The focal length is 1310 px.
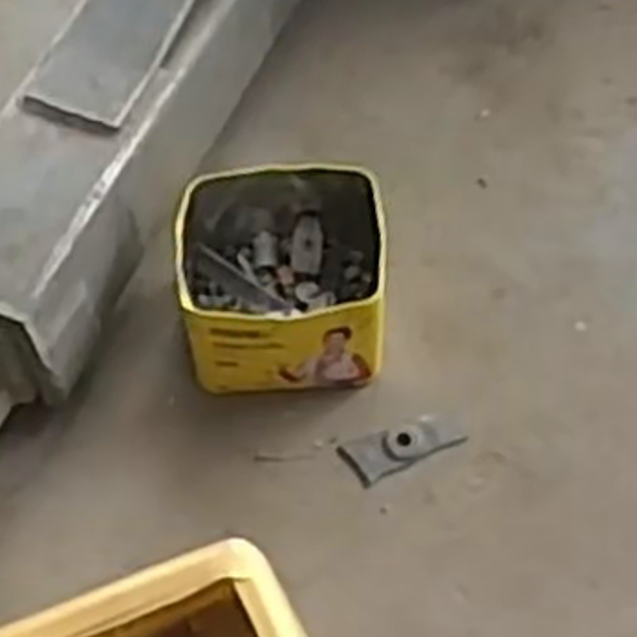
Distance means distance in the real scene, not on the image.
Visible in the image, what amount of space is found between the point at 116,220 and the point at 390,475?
0.24m

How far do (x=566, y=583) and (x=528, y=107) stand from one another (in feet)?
1.29

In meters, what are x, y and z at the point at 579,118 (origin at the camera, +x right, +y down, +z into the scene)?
(0.202, -0.155, 1.018)

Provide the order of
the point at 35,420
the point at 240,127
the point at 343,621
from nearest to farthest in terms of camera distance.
the point at 343,621 → the point at 35,420 → the point at 240,127

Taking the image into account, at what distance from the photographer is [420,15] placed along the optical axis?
3.553 feet

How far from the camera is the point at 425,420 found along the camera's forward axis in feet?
2.87

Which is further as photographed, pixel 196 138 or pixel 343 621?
pixel 196 138

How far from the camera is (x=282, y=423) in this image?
88.3 cm

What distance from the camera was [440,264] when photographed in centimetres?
95.9

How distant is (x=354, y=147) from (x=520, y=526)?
0.33 m

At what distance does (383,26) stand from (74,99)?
31.2cm

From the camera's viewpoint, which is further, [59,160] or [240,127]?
[240,127]

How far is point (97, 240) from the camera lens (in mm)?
843

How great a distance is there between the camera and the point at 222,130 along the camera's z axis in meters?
0.99

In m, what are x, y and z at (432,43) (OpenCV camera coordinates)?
(0.093, -0.222, 1.068)

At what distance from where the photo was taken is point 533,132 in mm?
1015

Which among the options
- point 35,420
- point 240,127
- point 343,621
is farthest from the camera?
point 240,127

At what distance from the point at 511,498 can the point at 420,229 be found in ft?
0.75

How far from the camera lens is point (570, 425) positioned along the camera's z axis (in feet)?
2.86

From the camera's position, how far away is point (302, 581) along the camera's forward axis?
0.81m

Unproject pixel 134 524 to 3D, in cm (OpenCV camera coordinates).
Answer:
(-11.7, 13.2, 83.3)

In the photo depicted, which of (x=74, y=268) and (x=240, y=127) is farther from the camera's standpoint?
(x=240, y=127)

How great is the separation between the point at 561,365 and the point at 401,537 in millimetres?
169
